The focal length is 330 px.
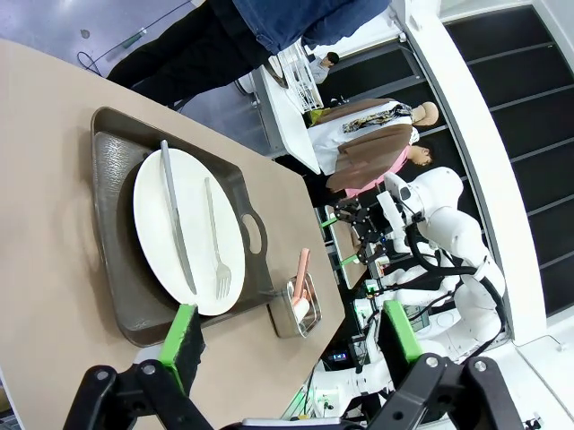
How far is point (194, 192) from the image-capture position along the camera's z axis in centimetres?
50.0

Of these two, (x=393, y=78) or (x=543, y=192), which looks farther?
(x=393, y=78)

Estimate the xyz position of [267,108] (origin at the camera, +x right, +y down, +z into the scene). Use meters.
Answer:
(-0.077, -0.467, 1.315)

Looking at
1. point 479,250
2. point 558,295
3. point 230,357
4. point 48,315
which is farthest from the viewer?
point 558,295

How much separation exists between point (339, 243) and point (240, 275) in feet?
5.576

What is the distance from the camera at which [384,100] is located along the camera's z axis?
2.071 m

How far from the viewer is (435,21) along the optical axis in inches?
159.23

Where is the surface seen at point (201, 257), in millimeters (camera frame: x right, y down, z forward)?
(-125, 56, 467)

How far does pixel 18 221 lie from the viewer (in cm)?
22.5

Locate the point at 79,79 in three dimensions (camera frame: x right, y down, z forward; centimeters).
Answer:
(-26.7, -18.2, 33.4)

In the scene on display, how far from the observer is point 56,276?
250 millimetres

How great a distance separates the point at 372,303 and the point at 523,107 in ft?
12.740

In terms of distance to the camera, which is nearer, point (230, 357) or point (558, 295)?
point (230, 357)

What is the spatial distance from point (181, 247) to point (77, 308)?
7.08 inches

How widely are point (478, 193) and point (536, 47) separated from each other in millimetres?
2621

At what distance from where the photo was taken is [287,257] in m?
0.842

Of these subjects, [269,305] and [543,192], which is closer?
[269,305]

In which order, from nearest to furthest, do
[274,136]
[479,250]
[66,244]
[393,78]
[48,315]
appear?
[48,315], [66,244], [479,250], [274,136], [393,78]

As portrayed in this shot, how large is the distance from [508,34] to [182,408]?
18.894 ft

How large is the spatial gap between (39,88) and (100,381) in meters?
0.351

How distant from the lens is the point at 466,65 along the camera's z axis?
12.935 ft

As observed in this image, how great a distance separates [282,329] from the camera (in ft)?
2.087

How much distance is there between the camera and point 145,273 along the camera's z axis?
0.368m
